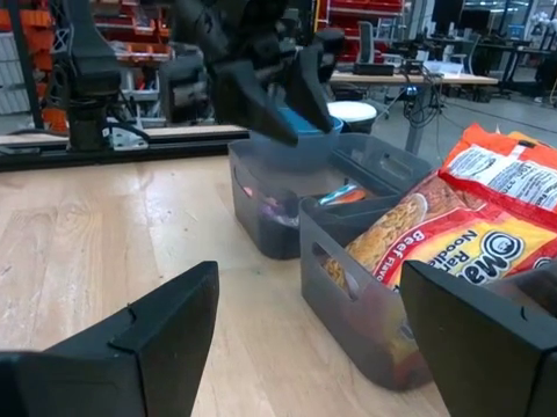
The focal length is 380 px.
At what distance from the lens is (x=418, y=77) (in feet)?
8.132

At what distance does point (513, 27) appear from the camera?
15.425 ft

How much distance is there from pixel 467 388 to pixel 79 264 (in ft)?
1.128

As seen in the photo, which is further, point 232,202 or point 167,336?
point 232,202

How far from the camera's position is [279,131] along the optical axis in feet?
0.977

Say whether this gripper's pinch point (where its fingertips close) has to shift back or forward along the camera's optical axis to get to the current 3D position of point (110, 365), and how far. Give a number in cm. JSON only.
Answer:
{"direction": "back", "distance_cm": 5.8}

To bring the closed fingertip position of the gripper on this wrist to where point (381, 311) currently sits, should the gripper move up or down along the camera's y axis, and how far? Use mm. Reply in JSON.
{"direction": "down", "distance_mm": 40}

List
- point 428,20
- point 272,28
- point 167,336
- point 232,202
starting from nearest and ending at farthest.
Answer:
point 167,336 < point 272,28 < point 232,202 < point 428,20

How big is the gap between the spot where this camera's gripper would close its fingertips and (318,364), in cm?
17.2

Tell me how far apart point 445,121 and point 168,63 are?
411.4cm

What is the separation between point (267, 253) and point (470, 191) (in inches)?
7.34

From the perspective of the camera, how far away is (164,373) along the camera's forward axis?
6.8 centimetres

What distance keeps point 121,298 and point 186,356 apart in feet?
0.830

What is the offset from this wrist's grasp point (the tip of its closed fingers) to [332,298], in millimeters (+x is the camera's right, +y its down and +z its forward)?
(29, 44, 154)

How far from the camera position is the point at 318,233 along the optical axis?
0.868 feet

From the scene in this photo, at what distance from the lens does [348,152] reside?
51.7 centimetres

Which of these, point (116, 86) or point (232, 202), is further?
point (116, 86)

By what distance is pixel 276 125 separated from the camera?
0.975 ft

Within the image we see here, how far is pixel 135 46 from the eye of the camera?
2.008 m

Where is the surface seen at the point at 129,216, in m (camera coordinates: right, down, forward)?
(-0.171, 0.009, 0.427)

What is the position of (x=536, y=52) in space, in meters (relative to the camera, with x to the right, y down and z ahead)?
(3.190, -1.931, 4.664)

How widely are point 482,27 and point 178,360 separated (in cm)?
577.7

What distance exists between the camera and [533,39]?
4713 millimetres

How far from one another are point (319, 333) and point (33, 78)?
2440 mm

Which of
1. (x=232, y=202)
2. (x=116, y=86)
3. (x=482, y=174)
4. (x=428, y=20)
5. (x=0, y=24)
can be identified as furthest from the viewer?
(x=428, y=20)

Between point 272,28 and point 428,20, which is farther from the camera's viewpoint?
point 428,20

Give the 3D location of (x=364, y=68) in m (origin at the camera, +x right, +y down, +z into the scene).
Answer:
(0.553, -0.899, 2.422)
